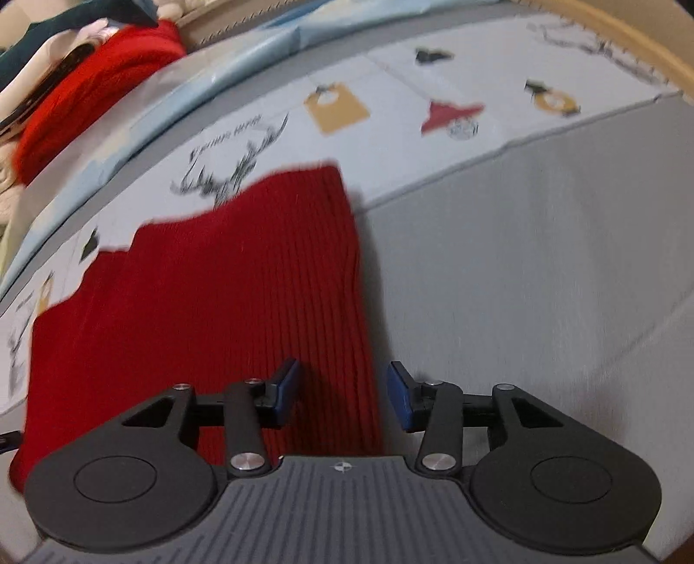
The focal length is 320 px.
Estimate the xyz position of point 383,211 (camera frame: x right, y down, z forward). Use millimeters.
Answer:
(31, -63, 250)

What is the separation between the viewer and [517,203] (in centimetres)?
21.6

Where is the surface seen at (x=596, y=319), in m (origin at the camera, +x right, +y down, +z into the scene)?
(0.161, 0.018, 0.162)

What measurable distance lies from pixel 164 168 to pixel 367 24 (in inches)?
17.37

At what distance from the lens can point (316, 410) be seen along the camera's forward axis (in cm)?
14.2

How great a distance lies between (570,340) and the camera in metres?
0.16

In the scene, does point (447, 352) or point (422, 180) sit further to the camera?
point (422, 180)

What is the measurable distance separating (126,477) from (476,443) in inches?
5.87

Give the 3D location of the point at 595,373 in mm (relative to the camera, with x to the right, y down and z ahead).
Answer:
(151, 49, 149)

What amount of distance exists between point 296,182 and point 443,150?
0.14 meters

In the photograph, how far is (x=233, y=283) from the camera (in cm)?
18.4

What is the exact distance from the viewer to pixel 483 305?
0.19 m

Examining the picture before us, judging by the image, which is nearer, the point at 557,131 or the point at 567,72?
the point at 557,131

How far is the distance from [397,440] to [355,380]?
1.58 inches

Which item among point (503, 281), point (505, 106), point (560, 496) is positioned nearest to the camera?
point (560, 496)

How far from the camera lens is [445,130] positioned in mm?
273

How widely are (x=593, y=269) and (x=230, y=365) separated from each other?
0.783 feet

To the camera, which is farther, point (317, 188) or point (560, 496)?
point (317, 188)

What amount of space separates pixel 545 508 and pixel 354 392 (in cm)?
10.8

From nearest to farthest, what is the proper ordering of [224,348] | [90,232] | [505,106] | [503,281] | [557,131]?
[224,348] < [503,281] < [557,131] < [505,106] < [90,232]

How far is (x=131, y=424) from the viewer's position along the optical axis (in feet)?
0.22

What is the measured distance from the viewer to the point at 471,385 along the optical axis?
17.3 cm

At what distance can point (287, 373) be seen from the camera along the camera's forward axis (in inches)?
4.64
